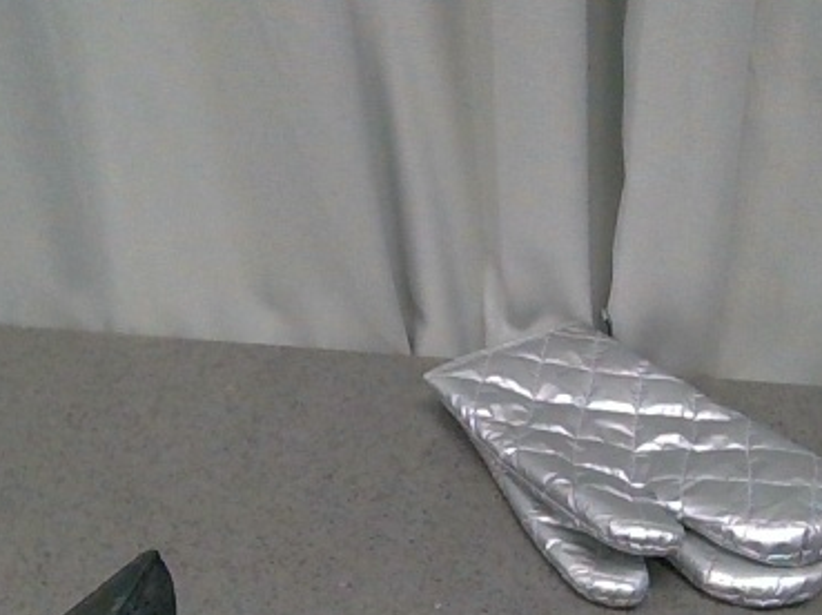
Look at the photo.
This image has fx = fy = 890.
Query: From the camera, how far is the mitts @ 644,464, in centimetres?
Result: Estimated at 54.8 centimetres.
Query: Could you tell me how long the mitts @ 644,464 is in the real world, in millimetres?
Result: Estimated 281 millimetres.
